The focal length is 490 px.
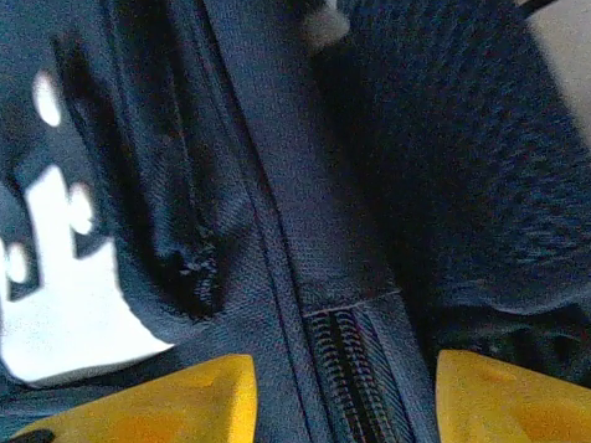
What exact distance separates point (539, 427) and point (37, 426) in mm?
70

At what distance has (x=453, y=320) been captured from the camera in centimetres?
10.6

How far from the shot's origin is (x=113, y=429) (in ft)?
0.232

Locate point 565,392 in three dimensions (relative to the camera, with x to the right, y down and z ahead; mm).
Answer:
(39, 25, 70)

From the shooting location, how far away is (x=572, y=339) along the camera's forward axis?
0.099 meters

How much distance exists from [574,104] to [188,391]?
4.25 inches

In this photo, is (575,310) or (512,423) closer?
(512,423)

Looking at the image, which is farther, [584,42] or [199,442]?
[584,42]

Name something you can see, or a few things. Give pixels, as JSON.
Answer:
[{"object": "closed zipper", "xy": [358, 391]}]

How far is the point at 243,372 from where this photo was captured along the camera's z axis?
0.088 m

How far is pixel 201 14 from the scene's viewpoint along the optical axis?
11.5 centimetres

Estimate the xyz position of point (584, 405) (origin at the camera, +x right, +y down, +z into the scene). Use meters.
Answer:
(0.040, 0.026, 0.067)

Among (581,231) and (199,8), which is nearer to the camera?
(581,231)

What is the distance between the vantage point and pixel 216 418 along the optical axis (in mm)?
71

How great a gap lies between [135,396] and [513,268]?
6.7 centimetres

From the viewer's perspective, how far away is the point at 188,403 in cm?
7.4

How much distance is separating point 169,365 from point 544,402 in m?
0.096

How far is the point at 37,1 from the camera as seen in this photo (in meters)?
0.152
